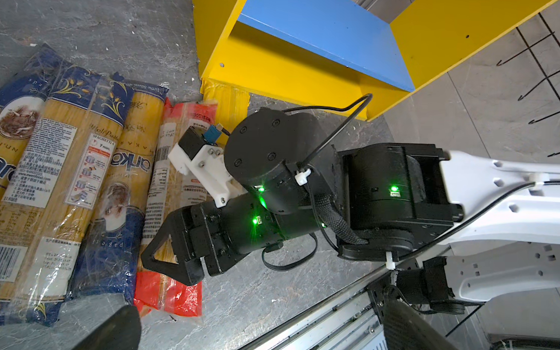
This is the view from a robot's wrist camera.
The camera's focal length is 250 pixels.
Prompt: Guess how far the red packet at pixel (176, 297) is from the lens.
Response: Approximately 283 millimetres.

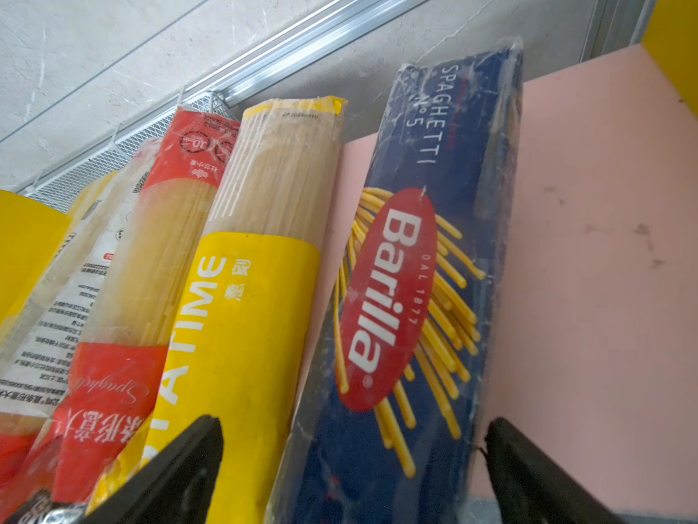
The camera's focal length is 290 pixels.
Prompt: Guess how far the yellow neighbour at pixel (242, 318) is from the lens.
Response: Approximately 145 millimetres.

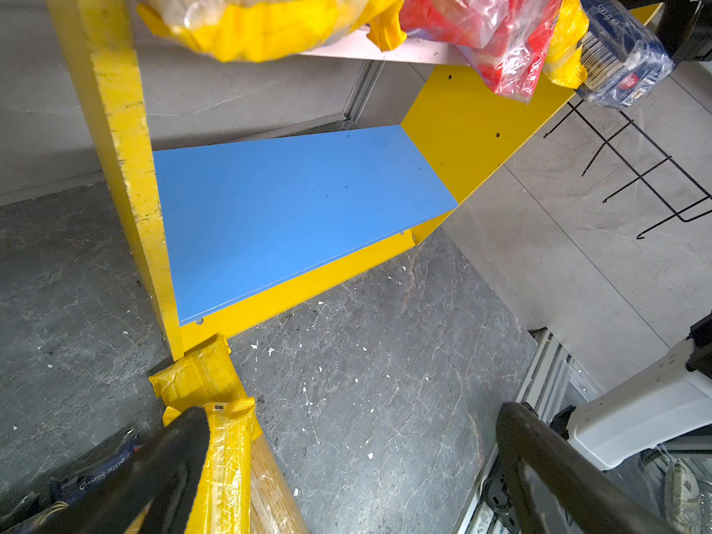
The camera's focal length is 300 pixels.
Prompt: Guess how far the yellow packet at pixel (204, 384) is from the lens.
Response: Approximately 369 millimetres.

